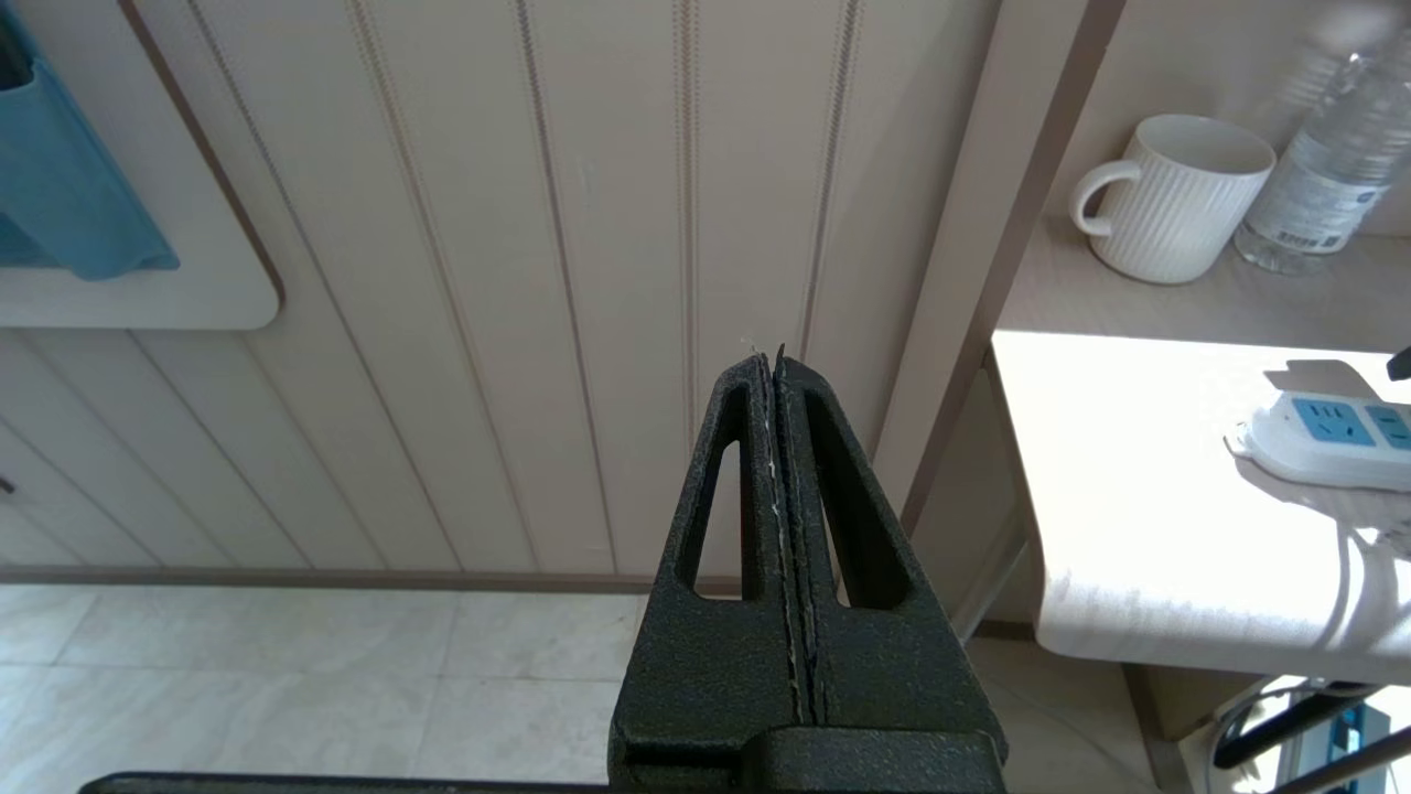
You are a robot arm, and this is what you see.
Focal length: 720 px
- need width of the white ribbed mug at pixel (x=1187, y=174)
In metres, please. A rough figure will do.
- Something like 0.09 m.
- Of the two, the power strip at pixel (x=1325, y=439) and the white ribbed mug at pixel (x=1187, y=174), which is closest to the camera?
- That's the power strip.
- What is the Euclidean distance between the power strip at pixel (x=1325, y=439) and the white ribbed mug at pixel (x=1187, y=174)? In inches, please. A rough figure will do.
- 8 in
